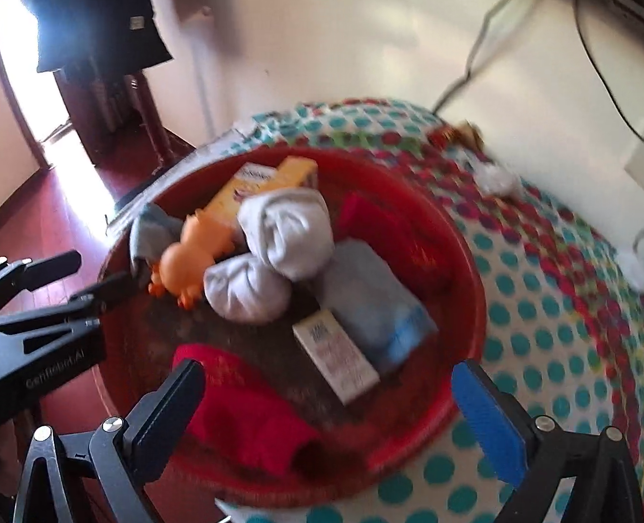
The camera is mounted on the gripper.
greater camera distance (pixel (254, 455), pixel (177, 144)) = pixel (177, 144)
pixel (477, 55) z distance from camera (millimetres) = 294
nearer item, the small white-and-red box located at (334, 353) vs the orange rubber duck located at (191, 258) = small white-and-red box
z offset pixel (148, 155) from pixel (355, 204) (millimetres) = 1268
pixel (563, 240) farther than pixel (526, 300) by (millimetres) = 48
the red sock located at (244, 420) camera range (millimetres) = 135
